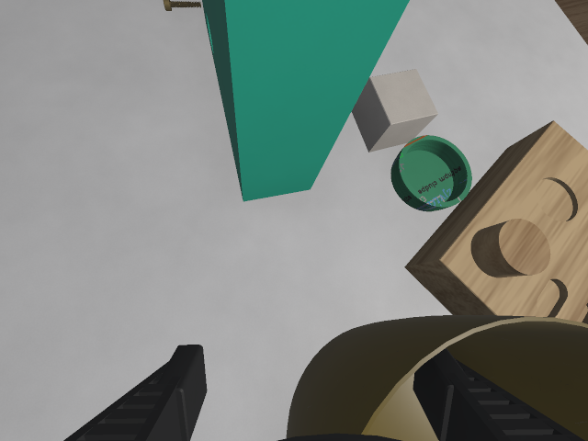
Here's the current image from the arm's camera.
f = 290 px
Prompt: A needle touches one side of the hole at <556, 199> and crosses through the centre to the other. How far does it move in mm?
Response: 34

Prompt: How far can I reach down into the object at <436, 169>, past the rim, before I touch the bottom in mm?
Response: 15

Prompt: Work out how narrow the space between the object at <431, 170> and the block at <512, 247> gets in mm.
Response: 5

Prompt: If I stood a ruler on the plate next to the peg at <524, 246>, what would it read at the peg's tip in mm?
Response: 23

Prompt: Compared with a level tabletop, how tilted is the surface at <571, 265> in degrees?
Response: 0

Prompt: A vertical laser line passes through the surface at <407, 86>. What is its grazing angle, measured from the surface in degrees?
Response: 90

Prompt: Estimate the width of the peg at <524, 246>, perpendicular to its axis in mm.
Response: 33

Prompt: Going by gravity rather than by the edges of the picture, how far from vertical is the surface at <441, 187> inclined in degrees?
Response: 90

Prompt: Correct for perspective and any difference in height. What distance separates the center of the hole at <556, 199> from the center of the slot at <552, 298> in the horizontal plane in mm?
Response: 73

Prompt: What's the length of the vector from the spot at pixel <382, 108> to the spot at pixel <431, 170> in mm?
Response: 75

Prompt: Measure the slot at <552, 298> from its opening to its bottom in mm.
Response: 5

